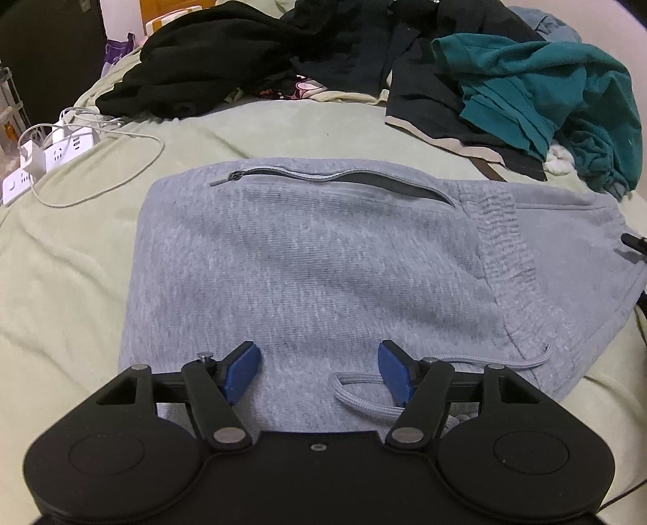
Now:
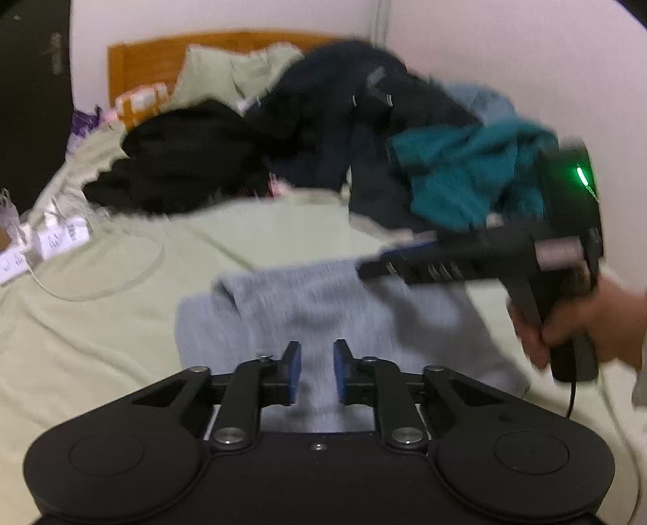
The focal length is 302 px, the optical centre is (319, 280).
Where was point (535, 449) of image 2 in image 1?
on the gripper
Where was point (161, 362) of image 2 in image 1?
[124, 266]
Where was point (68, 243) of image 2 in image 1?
[71, 153]
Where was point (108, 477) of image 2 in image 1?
on the gripper
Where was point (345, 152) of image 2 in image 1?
[385, 53]
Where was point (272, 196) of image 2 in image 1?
[298, 97]
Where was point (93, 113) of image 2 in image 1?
[126, 40]
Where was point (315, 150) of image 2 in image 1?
[351, 51]
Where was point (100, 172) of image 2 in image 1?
[115, 85]
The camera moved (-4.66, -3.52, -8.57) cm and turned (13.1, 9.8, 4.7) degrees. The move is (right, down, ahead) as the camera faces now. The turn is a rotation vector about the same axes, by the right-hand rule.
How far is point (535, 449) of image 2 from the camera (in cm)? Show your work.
Match in image 1: it moves with the camera, so can't triangulate
Estimated depth ≈ 4.6 cm
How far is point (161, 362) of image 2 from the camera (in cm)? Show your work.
Match in image 1: (124, 266)
Lens distortion: too large to triangulate
Estimated depth ≈ 28.1 cm
